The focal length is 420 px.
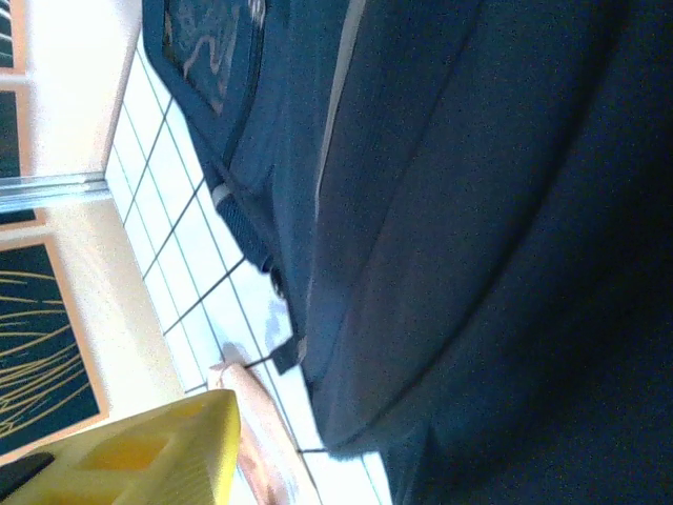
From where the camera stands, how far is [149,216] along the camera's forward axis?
599 mm

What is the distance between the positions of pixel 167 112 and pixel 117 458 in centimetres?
47.2

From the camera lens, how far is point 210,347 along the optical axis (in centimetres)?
54.0

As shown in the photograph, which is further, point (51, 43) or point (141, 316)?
point (141, 316)

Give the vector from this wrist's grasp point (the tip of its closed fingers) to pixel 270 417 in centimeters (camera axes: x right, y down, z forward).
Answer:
(-7.3, 13.9, 35.6)

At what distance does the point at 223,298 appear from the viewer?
0.47 metres

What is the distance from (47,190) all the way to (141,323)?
285mm

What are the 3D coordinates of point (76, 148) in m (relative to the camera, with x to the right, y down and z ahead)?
(-0.427, -0.177, 0.676)

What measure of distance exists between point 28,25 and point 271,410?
0.50m

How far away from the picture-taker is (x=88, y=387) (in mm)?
672

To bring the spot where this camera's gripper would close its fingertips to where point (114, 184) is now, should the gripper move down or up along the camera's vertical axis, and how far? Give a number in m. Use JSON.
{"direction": "up", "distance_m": 0.156}

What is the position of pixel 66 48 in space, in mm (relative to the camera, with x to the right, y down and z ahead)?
(-328, -253, 500)

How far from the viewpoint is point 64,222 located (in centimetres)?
74.2

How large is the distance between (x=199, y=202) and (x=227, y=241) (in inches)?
2.59

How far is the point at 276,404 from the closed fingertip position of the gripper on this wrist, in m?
0.37

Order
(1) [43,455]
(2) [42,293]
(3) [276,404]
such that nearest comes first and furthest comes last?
(1) [43,455]
(3) [276,404]
(2) [42,293]

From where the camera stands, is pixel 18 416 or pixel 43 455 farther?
pixel 18 416

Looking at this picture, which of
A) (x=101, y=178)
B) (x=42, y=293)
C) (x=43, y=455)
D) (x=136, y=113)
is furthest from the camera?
(x=101, y=178)

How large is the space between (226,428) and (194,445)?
1.6 cm

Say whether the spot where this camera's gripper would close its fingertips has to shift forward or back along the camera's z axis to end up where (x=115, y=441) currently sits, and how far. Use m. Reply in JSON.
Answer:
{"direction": "back", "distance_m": 0.023}

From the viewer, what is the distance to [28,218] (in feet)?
2.34

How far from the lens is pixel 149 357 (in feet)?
2.41

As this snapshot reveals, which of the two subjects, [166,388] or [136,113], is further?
[166,388]

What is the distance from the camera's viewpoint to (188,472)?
0.216 ft

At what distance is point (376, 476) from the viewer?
0.34m

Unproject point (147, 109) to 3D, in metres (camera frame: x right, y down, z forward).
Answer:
(-0.234, -0.183, 0.513)

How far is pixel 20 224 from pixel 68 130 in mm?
203
